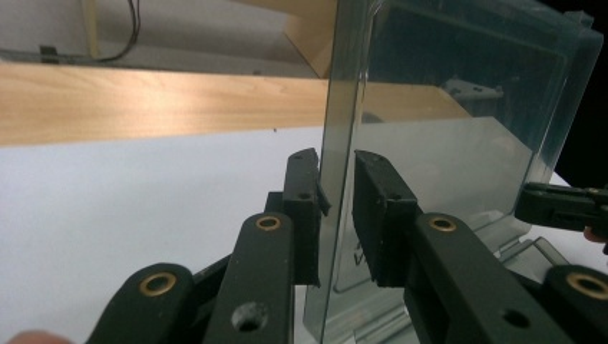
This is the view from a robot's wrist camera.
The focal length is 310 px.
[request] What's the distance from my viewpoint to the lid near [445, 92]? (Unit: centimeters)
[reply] It's about 14.9 centimeters away.
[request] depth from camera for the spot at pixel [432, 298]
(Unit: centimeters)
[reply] 6.3 centimeters.
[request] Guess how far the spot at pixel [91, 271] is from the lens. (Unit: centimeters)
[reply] Approximately 13.3 centimeters.
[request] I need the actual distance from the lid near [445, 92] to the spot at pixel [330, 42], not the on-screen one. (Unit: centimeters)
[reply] ~170.1 centimeters
